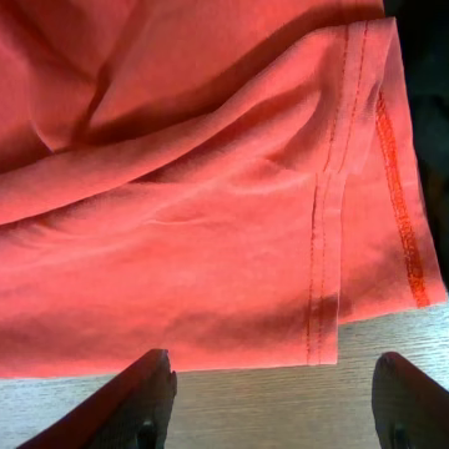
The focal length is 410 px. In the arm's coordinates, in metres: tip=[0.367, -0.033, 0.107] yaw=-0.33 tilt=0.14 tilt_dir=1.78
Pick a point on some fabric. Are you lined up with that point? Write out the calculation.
Fabric: pixel (149, 182)
Going straight down, the gripper lands at: (289, 227)
Offset right in the picture ≈ -0.060 m
Offset up in the picture ≈ 0.026 m
Picture right, in the arm's axes = (cos(yaw), sin(yaw)) = (cos(-0.33), sin(-0.33)) = (0.946, -0.324)
Picture up, in the arm's axes = (-sin(yaw), cos(yaw)) = (0.324, 0.946)
Move = offset right × picture right + offset up × picture up = -0.060 × (0.946, -0.324) + 0.026 × (0.324, 0.946) = (-0.048, 0.044) m
New position = tip + move = (0.367, -0.033) + (-0.048, 0.044) = (0.319, 0.011) m
Distance to move = √((-0.048)² + 0.044²) = 0.065 m
Lined up (within 0.02 m)? 0.065 ≥ 0.02, so no
